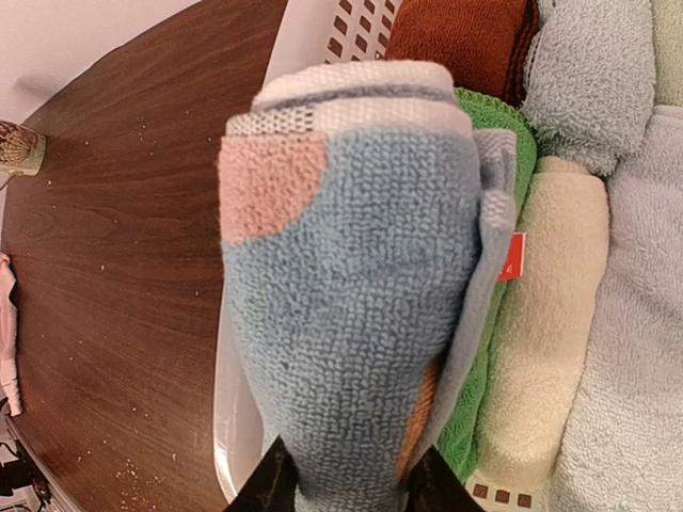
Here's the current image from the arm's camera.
**Question:** How far into the scene is point (272, 96), counting from the camera?
a: 143 millimetres
b: 20 millimetres
c: 75 millimetres
d: 39 millimetres
**Answer:** c

**Question:** Along the viewing direction, how far away is point (68, 53)?
a: 359 millimetres
b: 174 millimetres
c: 1531 millimetres
d: 741 millimetres
**Answer:** a

**Question:** Given point (556, 77) and point (213, 133), return the one closer to the camera.
a: point (213, 133)
b: point (556, 77)
**Answer:** b

**Question:** How much is the distance from point (272, 96) to point (281, 345)?
a: 31 millimetres
b: 55 millimetres
**Answer:** b

**Question:** Say the depth of point (473, 452).
a: 258 millimetres
b: 380 millimetres
c: 175 millimetres
d: 119 millimetres
**Answer:** d

